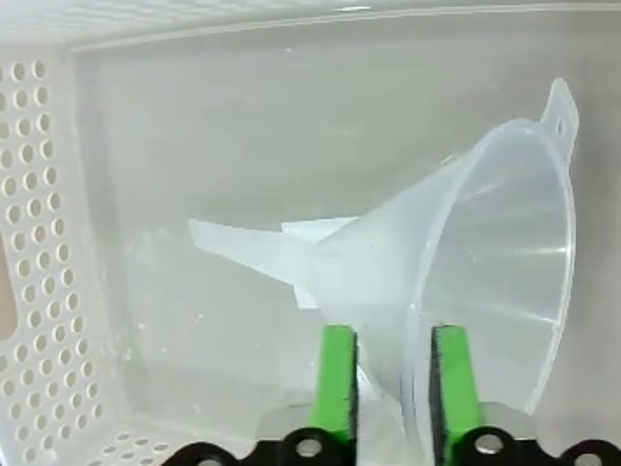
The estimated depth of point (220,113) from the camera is 10 inches.
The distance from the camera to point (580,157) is 8 inches.
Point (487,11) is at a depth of 7 inches.
